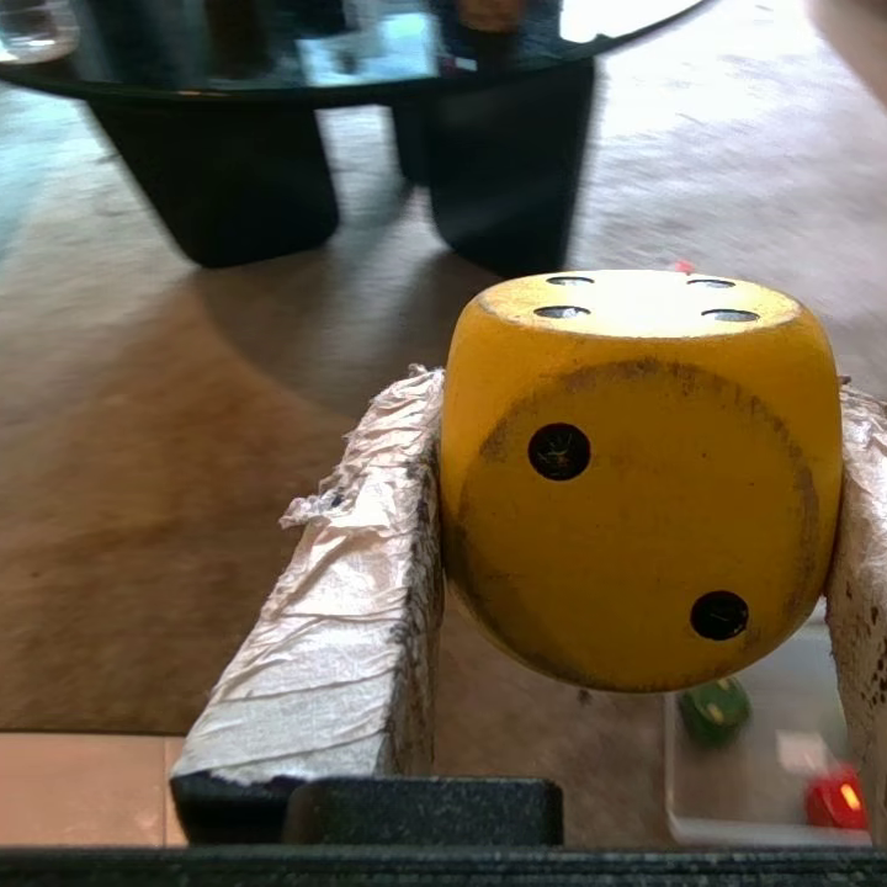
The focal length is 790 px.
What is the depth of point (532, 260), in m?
1.079
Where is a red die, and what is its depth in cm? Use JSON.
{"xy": [834, 800], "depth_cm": 67.6}
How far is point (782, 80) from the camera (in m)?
1.553
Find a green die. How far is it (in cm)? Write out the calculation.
Position in the image: (713, 710)
Endpoints: (683, 725), (749, 701)
Size in the image = sqrt((749 - 683)^2 + (725 - 701)^2) = 70 px
Real size ≈ 6.4 cm
Distance = focal length * real size / size in the image = 790 * 6.4 / 70 = 72.2 cm
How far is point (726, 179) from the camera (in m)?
1.318
